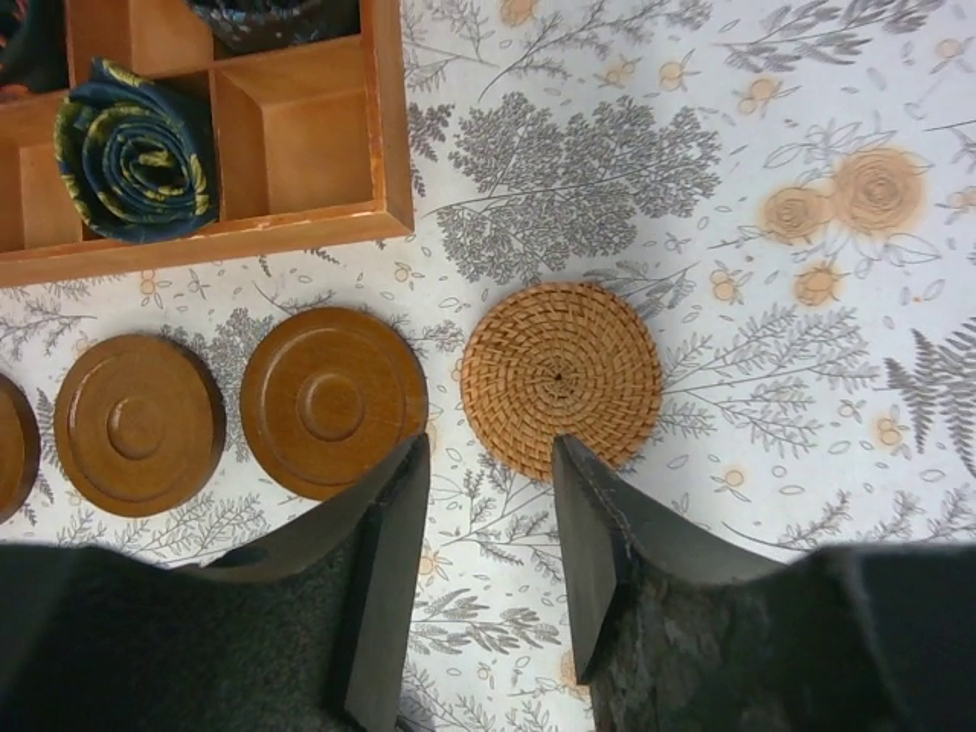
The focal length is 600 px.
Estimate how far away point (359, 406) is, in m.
0.34
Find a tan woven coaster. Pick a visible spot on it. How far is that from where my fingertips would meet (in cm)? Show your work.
Where the fingertips would meet: at (490, 447), depth ≈ 14.9 cm
Tan woven coaster: at (560, 362), depth ≈ 32.0 cm
Forward = object depth − fingertip depth = 32.0 − 14.9 = 17.1 cm
Right of the fingertips ≈ 3.6 cm
Down from the fingertips ≈ -2.4 cm
Straight-line distance = √(forward² + right² + down²) = √(17.1² + 3.6² + (-2.4)²) = 17.6 cm
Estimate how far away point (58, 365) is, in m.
0.37
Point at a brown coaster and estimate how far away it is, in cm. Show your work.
Position in the image: (333, 389)
Edges: (253, 452), (401, 339)
Apparent span = √((401 − 253)² + (452 − 339)²) = 186 px
Actual span ≈ 10.8 cm
Depth = focal length × actual span / apparent span = 600 × 10.8 / 186 = 34.8 cm
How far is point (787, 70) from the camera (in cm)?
30.7
